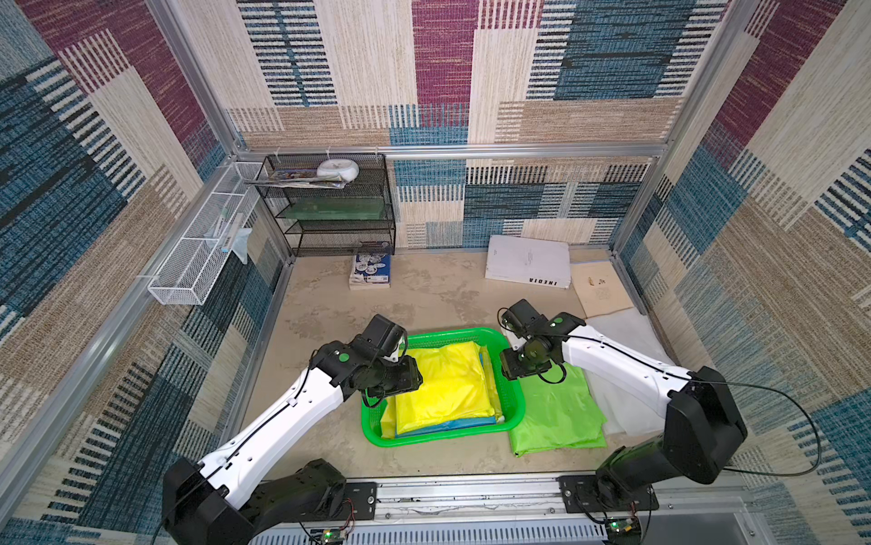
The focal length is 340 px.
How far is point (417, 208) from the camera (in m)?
1.133
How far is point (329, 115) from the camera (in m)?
0.886
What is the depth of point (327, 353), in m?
0.536
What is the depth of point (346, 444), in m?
0.829
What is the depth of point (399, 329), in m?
0.611
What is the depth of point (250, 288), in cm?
103.9
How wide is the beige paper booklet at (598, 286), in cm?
16.4
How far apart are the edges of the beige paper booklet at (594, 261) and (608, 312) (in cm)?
19.4
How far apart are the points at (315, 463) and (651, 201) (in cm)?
116.1
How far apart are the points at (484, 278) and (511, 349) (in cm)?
39.7
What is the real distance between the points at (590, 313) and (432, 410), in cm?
57.4
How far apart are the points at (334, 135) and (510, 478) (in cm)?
96.4
